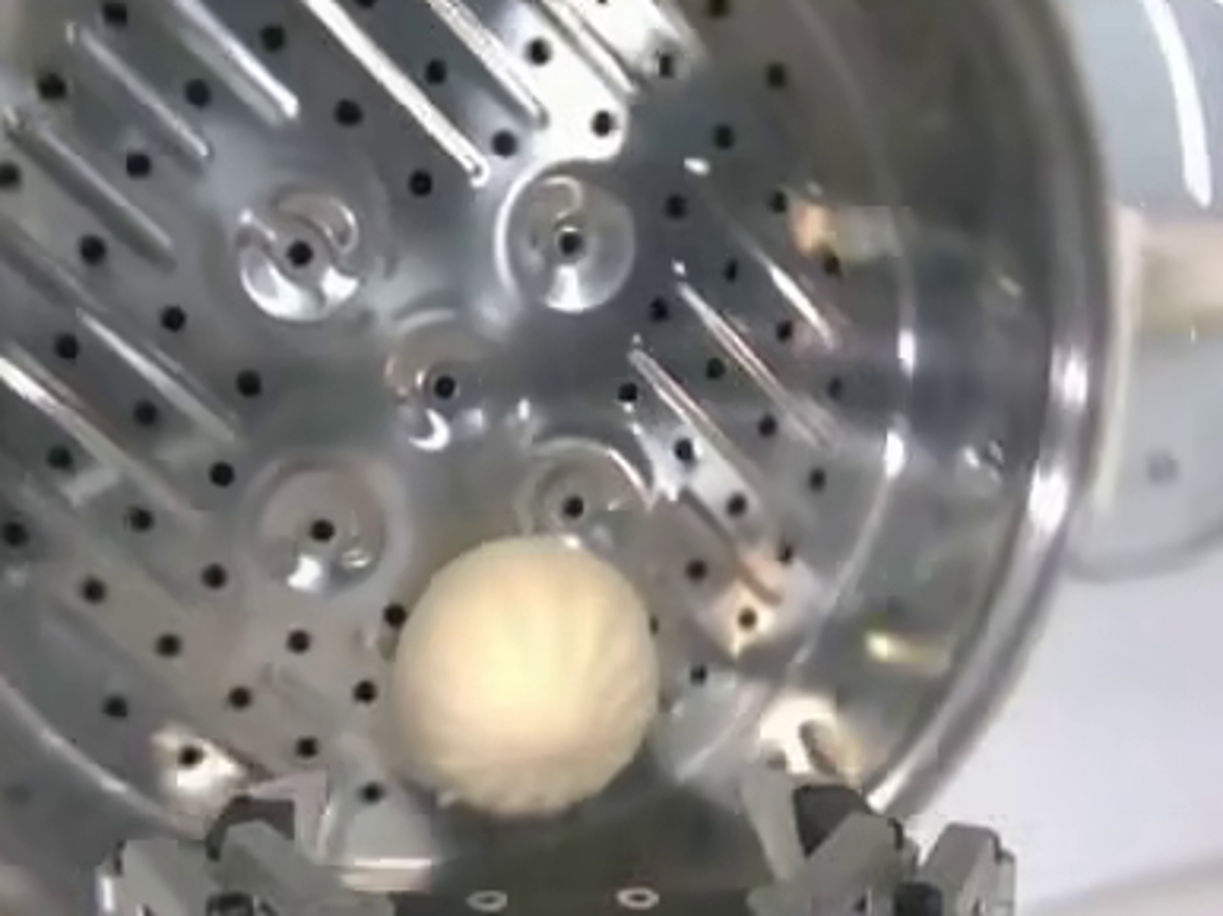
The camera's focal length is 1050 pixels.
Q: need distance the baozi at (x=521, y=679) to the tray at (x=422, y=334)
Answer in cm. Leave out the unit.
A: 9.7
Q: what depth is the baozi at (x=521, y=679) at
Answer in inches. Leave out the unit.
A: 9.7
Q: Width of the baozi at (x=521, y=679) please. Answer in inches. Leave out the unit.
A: 2.8
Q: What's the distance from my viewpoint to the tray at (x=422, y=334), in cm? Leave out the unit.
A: 28.0
